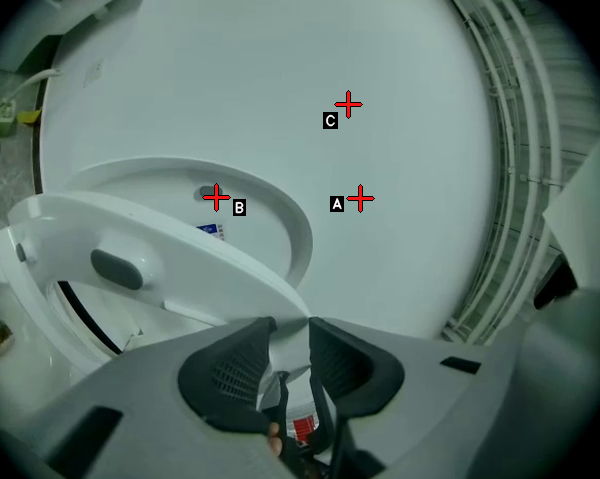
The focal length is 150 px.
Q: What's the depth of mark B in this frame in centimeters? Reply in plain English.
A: Judging by eye, mark B is 24.1 centimeters from the camera.
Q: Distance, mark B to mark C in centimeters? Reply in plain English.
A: From mark B to mark C it is 37.2 centimeters.
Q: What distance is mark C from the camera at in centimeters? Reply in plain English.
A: In this image, the depth of mark C is roughly 30.2 centimeters.
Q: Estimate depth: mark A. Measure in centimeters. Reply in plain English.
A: The image puts mark A at a depth of 38.9 centimeters.
